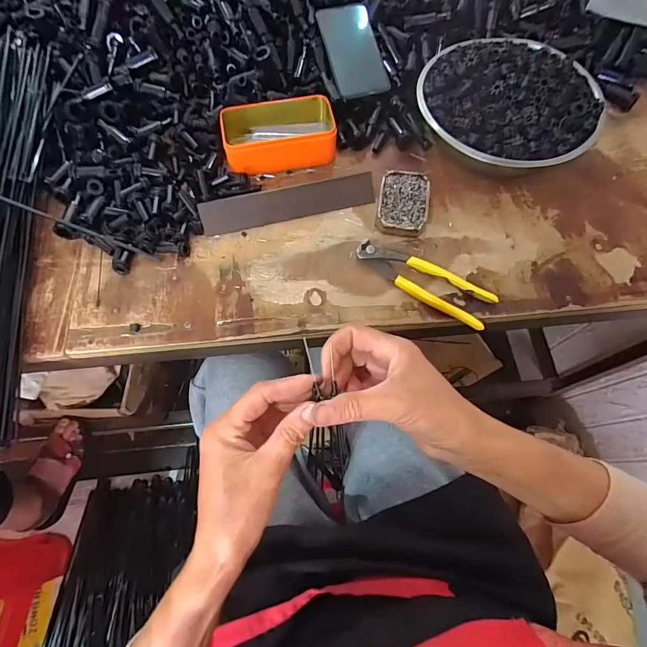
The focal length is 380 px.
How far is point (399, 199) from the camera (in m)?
0.47
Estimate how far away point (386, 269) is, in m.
0.43
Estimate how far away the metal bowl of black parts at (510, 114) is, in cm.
48.7
